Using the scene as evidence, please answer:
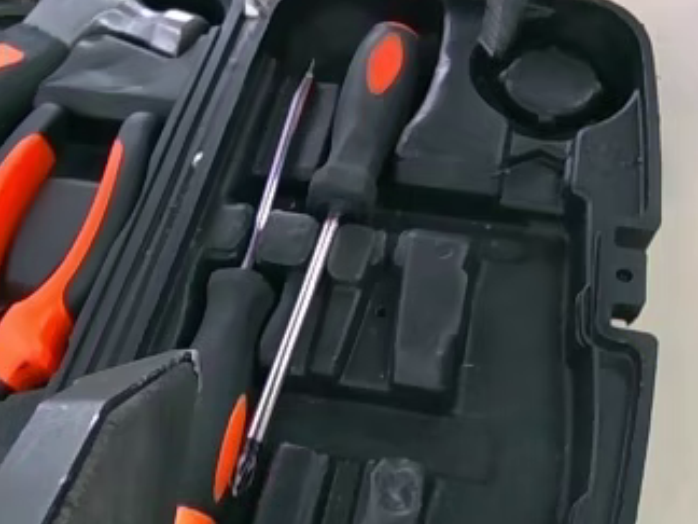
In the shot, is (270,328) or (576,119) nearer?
(270,328)

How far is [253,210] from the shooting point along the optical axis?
27.7 centimetres

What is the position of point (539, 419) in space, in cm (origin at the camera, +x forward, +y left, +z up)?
(24.1, -5.5, -4.6)

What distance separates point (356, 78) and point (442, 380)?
0.382 feet

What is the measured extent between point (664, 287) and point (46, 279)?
0.643ft

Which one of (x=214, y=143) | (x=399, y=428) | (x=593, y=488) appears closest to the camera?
(x=593, y=488)

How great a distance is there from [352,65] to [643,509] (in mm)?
179

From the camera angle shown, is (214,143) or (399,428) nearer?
(399,428)

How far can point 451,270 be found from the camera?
252 mm

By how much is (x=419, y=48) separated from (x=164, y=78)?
0.301 feet

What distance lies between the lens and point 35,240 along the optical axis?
10.97 inches

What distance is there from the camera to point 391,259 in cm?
26.3

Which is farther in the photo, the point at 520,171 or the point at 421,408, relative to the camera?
the point at 520,171

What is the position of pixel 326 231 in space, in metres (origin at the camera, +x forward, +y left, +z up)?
(0.264, 0.007, 0.009)

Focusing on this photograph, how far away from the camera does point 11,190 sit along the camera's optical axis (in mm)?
283

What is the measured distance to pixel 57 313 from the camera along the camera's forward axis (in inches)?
9.98

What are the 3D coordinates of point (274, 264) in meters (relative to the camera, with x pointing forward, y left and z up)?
(0.260, 0.022, -0.001)

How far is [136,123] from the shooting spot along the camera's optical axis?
0.29 meters

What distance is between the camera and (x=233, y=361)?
243 millimetres

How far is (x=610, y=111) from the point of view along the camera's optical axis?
293 millimetres

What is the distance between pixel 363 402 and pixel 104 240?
0.09 m

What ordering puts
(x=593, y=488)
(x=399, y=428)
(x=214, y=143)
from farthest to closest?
1. (x=214, y=143)
2. (x=399, y=428)
3. (x=593, y=488)

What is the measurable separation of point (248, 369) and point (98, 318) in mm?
46
